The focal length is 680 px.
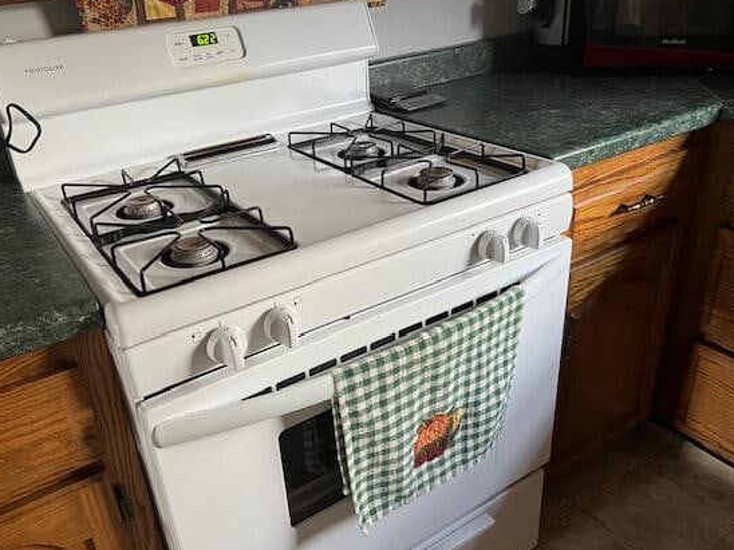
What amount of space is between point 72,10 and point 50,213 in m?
0.42

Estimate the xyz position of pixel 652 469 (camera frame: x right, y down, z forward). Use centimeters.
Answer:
(69, 47, 166)

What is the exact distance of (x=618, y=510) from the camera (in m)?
1.56

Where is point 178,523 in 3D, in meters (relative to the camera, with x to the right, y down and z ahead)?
(-0.24, 0.31, 0.85)

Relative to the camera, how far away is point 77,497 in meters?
0.85

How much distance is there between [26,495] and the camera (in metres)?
0.82

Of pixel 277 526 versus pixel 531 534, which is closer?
pixel 277 526

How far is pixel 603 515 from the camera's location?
1.54 m

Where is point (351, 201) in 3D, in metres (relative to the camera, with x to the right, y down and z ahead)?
(-0.02, -0.11, 0.99)

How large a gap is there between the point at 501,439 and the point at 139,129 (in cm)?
83

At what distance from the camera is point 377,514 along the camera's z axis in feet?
3.27

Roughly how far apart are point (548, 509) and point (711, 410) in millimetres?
427

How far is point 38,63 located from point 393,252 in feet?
2.20

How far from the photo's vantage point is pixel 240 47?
1.24 metres

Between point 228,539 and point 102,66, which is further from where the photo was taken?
point 102,66

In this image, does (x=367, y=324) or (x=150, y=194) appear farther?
(x=150, y=194)

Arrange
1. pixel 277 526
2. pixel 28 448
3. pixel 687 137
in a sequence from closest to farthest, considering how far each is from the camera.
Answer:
pixel 28 448 < pixel 277 526 < pixel 687 137

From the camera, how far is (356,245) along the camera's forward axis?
2.78ft

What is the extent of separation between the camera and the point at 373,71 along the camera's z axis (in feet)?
4.92

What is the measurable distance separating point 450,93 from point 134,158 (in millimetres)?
719

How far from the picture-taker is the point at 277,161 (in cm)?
118

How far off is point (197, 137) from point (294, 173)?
0.25 meters

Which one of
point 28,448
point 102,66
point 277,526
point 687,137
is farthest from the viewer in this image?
point 687,137
